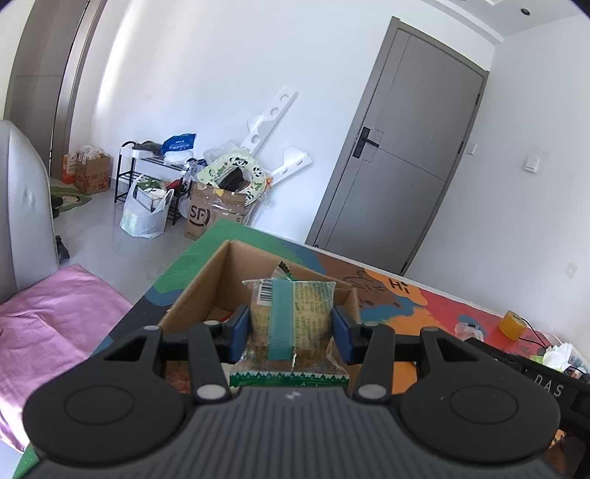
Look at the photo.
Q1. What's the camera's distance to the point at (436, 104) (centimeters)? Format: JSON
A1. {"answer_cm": 159.9}

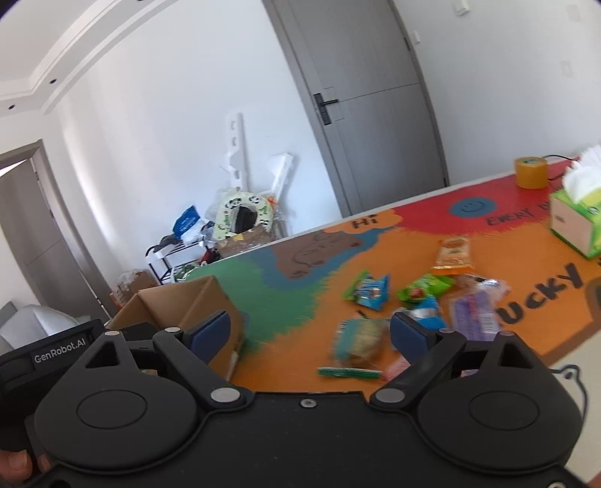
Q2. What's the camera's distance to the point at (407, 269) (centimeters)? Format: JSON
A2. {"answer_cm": 37.2}

